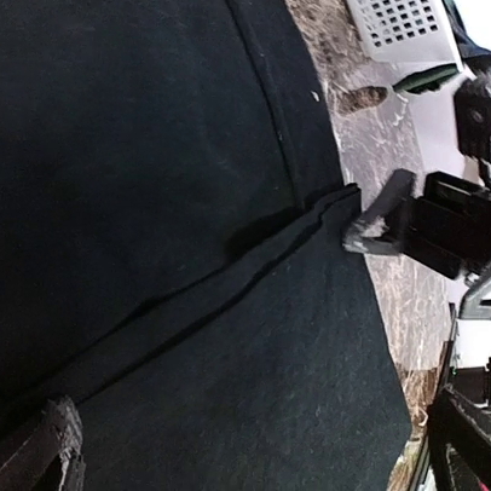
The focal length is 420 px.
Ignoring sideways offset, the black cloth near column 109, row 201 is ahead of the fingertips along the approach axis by 4.9 centimeters.
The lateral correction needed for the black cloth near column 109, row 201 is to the left.
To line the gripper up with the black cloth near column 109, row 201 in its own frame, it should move 4.4 centimeters left and 3.8 centimeters up.
